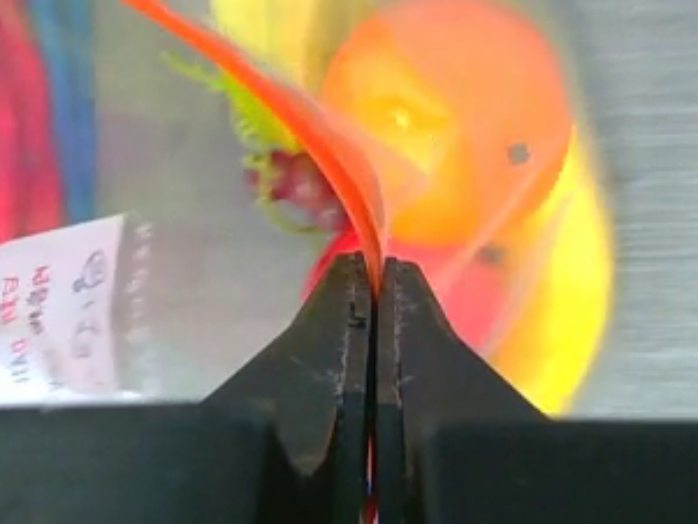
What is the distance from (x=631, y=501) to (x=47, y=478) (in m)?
0.021

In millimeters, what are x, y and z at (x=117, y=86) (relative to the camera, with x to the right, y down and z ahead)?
(-103, -79, 405)

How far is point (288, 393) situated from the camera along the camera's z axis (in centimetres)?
9.0

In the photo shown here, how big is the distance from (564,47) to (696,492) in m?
0.343

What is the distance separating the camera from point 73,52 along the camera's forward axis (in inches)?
15.81

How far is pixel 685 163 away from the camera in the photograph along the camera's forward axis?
13.86 inches

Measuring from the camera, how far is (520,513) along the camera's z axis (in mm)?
34

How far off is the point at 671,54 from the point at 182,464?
0.349 m

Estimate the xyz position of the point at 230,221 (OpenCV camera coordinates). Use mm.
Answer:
(-52, -19, 404)

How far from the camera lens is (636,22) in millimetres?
346

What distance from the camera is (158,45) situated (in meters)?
0.397

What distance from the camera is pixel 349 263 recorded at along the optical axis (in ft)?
0.452

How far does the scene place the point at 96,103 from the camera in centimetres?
40.8

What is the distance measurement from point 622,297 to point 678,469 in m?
0.349

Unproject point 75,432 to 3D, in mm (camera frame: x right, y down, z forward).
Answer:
(-10, 6, 36)

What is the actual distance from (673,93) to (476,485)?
1.131ft

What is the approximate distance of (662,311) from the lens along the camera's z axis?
366mm
